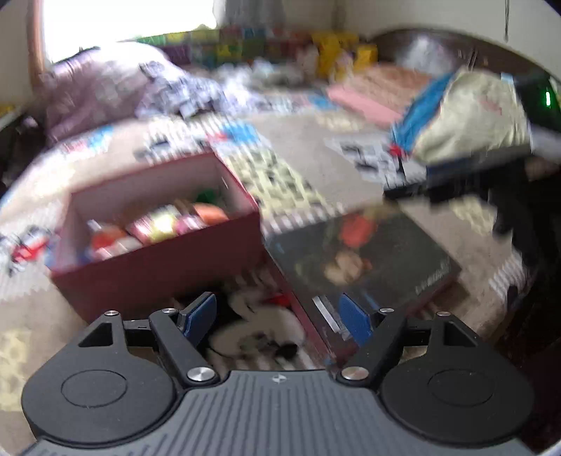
Do you think point (400, 99) or point (465, 345) is closer to the camera? -> Point (465, 345)
Which one is more distant from the lens: point (285, 25) or point (179, 90)? -> Point (285, 25)
Between point (373, 126) and point (218, 299), which is further from where the shot was taken? -> Point (373, 126)
Please give distance of point (151, 203) from point (465, 345). Roughly is fine. -> 47 cm
How far away from the viewer does point (151, 203) sit? Roughly is fine. -> 43 cm
How much distance lies between point (179, 90) and point (400, 99), point to point? Roughly is fine. -> 96 cm
